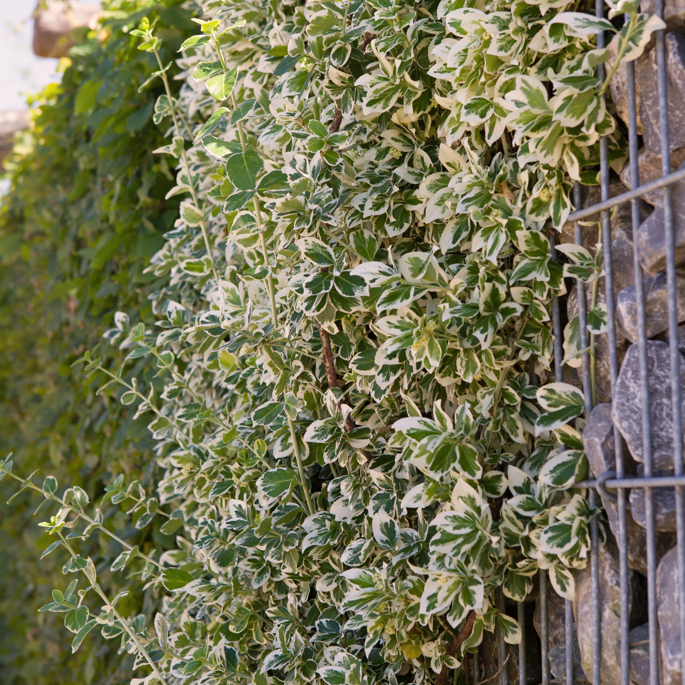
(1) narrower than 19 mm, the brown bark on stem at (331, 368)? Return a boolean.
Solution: True
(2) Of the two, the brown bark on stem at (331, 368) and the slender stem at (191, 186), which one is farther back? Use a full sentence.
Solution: In terms of distance to the camera, between the brown bark on stem at (331, 368) and the slender stem at (191, 186) the larger belongs to the slender stem.
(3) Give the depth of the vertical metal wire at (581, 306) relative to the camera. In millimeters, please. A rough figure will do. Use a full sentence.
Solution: The vertical metal wire at (581, 306) appears at a camera distance of 659 mm.
